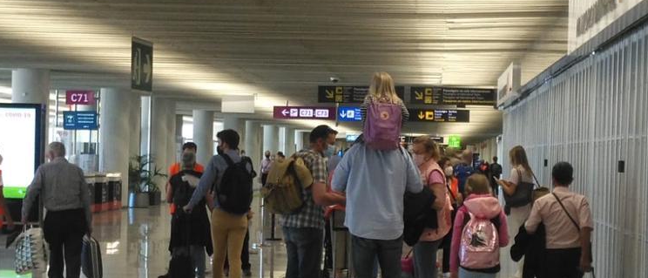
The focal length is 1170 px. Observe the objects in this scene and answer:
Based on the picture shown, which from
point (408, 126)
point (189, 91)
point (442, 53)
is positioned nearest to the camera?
point (442, 53)

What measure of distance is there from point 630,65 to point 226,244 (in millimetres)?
4351

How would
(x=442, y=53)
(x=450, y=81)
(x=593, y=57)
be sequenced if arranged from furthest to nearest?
(x=450, y=81), (x=442, y=53), (x=593, y=57)

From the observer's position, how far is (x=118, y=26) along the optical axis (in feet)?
60.6

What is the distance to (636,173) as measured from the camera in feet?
30.6

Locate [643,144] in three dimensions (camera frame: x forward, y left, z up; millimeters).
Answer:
(9093, -2465, -41)

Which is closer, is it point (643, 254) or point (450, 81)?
point (643, 254)

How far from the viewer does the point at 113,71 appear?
1152 inches

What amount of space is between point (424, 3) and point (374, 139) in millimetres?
6751

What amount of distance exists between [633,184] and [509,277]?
6810mm

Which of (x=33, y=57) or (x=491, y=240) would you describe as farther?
(x=33, y=57)

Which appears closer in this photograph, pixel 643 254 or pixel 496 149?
pixel 643 254

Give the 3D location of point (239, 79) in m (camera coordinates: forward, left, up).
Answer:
(31.43, 2.28, 1.59)

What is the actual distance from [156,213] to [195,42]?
1470 centimetres

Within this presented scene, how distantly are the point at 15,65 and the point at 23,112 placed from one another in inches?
310

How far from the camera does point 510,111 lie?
27.8 metres

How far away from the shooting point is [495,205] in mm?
8982

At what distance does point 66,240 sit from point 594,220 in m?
5.31

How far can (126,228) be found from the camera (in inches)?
1038

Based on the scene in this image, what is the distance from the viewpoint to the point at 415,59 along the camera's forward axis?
24.0 meters

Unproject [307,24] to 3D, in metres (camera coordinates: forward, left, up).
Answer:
(17.82, 0.26, 1.73)

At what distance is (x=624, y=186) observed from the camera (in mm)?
9959

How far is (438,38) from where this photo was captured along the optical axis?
64.8 ft
